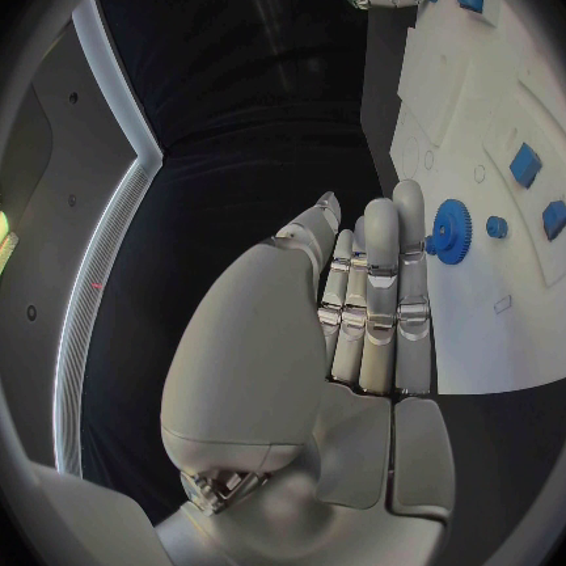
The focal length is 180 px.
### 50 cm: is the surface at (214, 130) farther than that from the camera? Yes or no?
Yes.

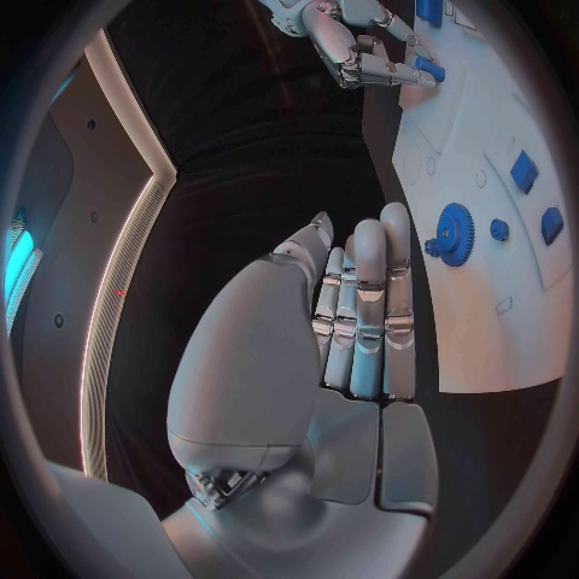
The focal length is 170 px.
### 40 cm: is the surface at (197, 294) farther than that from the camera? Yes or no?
Yes.

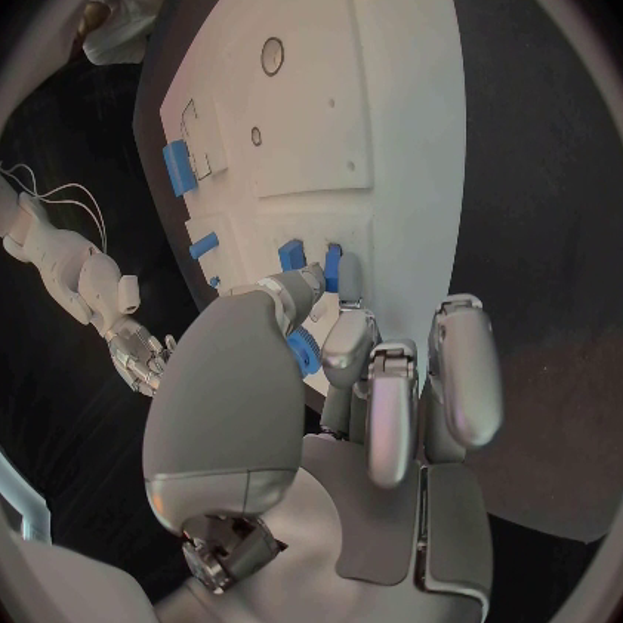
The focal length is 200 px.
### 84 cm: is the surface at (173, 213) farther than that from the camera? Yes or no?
No.

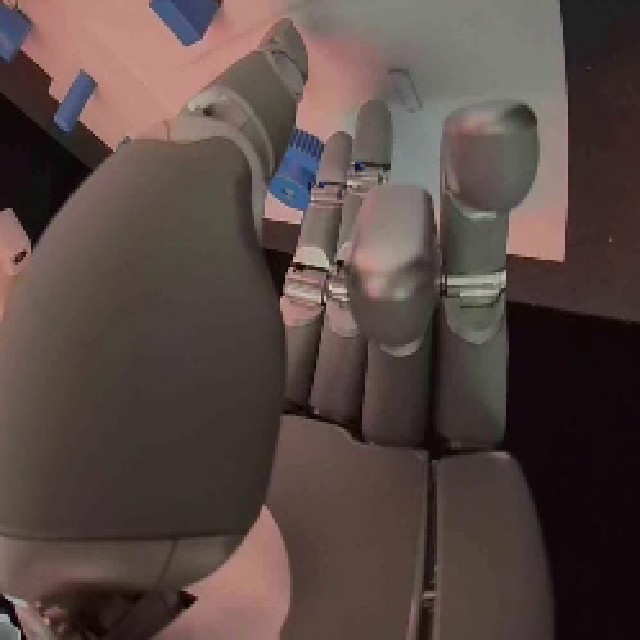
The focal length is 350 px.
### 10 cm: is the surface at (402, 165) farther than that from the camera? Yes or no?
Yes.

